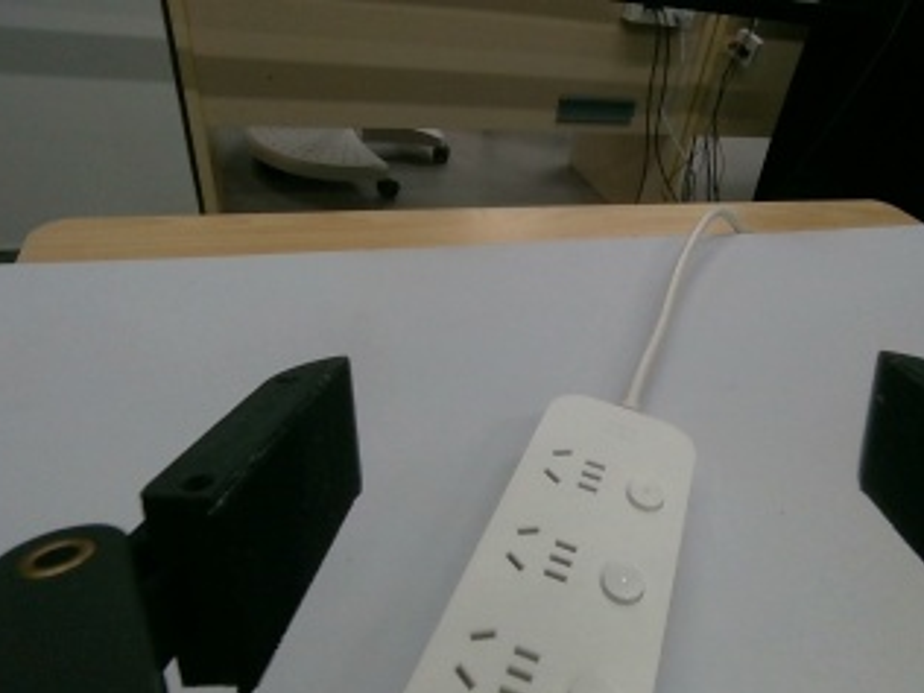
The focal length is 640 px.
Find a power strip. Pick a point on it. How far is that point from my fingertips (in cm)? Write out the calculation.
Where the fingertips would meet: pixel (595, 393), depth ≈ 11.4 cm
Power strip: pixel (551, 627), depth ≈ 19.8 cm
Ahead = object depth − fingertip depth = 19.8 − 11.4 = 8.4 cm
Right of the fingertips ≈ -0.7 cm
Down from the fingertips ≈ 7.9 cm
Distance = √(ahead² + right² + down²) = √(8.4² + (-0.7)² + 7.9²) = 11.6 cm
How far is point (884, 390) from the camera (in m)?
0.096
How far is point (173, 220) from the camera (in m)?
0.445
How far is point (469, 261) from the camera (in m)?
0.429
